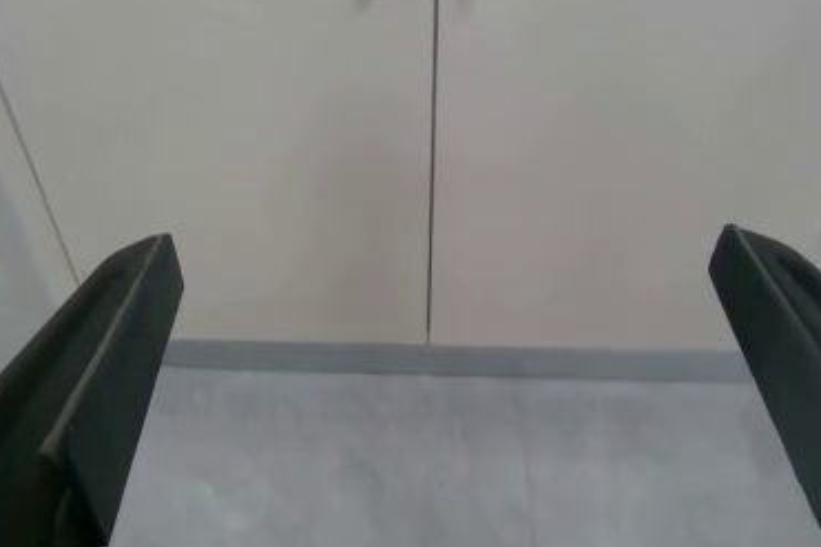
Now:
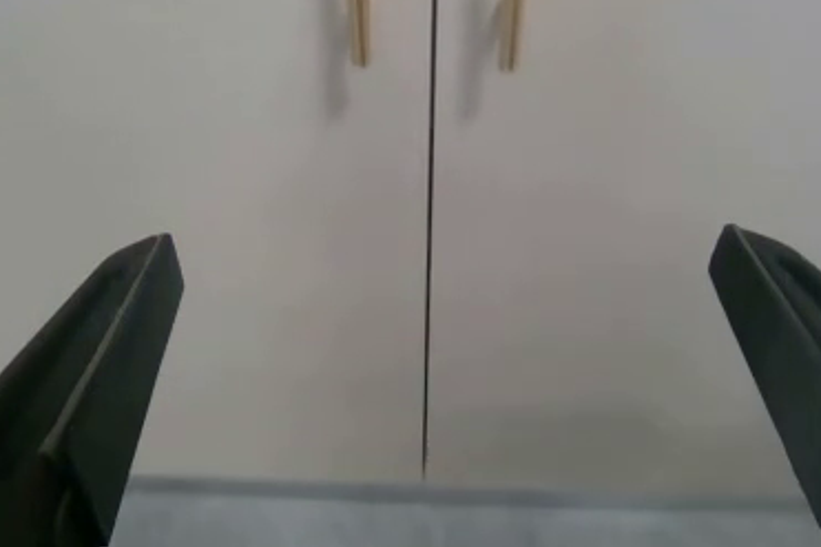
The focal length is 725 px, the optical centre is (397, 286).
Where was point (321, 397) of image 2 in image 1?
[347, 255]
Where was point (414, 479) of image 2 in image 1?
[419, 341]
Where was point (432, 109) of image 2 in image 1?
out of view
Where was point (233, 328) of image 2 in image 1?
[280, 189]
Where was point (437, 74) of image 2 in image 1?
out of view
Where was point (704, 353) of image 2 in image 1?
[650, 213]
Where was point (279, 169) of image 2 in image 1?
[323, 47]
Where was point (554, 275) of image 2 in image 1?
[529, 140]
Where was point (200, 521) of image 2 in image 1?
[239, 389]
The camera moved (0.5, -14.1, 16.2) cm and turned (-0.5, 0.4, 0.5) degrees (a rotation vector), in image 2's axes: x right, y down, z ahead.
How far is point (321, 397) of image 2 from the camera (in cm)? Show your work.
In image 1: (347, 255)
Lens distortion: small
With the camera's turn undone = (347, 255) rotated by (0.5, -0.4, -0.5) degrees = (342, 249)
Parallax in y = 249 − 397 = -148 px
Pixels from centre = 249 − 286 = -37 px
Depth = (focal length × move down − pixels from centre × move ahead) ÷ parallax = (725 × (-14.1) − (-37) × 16.2) ÷ (-148) = (-10222.5 − (-599.4)) ÷ (-148) = -9623.1 ÷ (-148) = 65.0 cm
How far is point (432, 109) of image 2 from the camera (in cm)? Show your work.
In image 1: out of view, so can't triangulate
Estimated depth ≈ 45.0 cm
